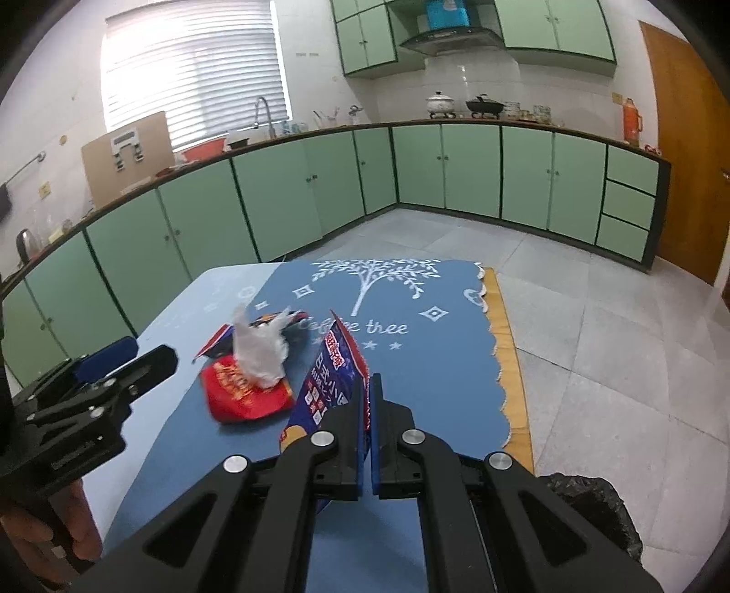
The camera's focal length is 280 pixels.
Estimate the camera's range to the spot at pixel (x=207, y=448).
=> About 20.3 centimetres
Of the spot at pixel (x=402, y=414) and the spot at pixel (x=478, y=225), which one is farther from the camera?
=> The spot at pixel (x=478, y=225)
what is distance of the spot at pixel (x=480, y=340) to the camera
=> About 27.2 centimetres
Is the spot at pixel (x=187, y=313) or the spot at pixel (x=481, y=182) the nearer one?
=> The spot at pixel (x=187, y=313)
Find out if the spot at pixel (x=150, y=275) is farther than 50 centimetres from the camera
=> Yes
If you measured straight from the spot at pixel (x=187, y=313) to the spot at pixel (x=478, y=225) with a ruler, what would you get?
=> About 192.5 centimetres
